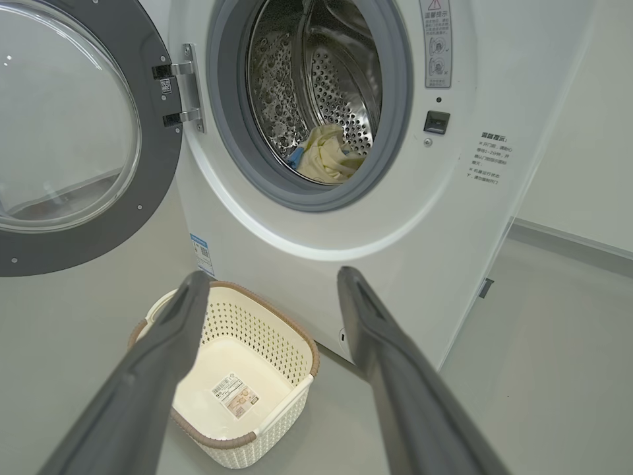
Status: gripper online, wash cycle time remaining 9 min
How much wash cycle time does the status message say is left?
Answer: 9 min
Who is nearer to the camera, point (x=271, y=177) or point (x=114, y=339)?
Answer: point (x=271, y=177)
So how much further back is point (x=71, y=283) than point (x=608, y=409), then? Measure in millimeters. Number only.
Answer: 178
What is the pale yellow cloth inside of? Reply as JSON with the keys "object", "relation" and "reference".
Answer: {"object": "pale yellow cloth", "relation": "in", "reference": "washing machine drum"}
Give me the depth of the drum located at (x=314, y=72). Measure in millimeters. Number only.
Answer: 707
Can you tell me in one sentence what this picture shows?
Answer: A gripper's two dark fingers reach toward an open white front-loading washing machine with some cloth inside, and a cream basket sits on the grey floor in front of it.
